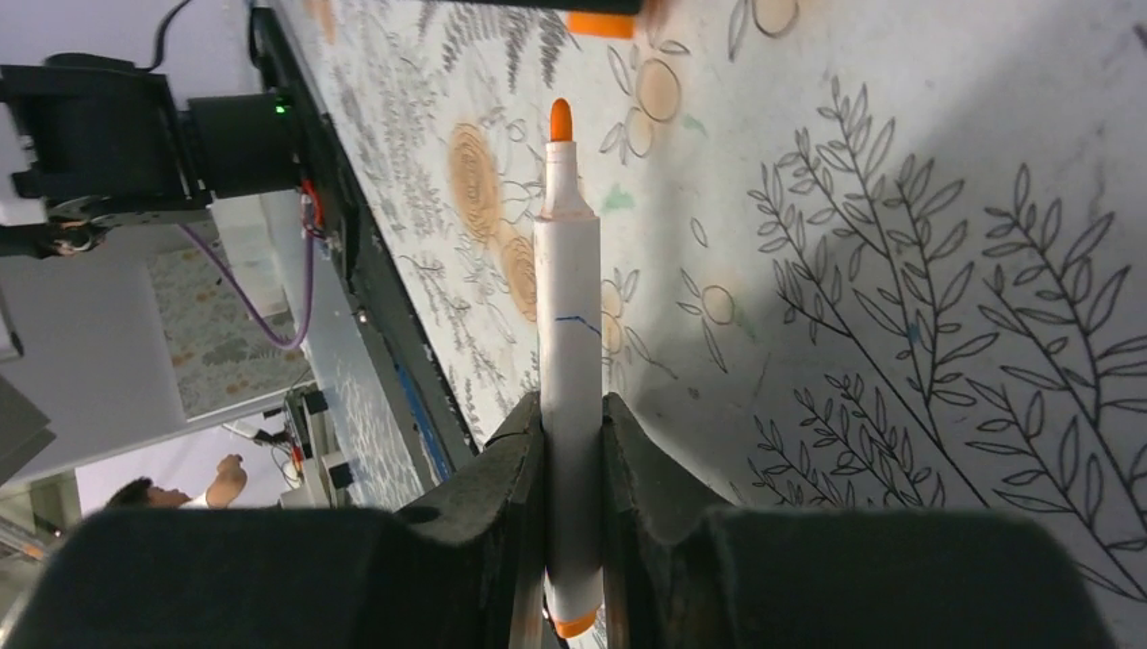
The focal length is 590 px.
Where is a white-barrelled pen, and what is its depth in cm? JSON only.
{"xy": [568, 325], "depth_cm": 10.8}
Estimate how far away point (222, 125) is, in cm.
35.1
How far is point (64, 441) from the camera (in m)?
1.827
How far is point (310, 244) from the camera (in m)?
0.485
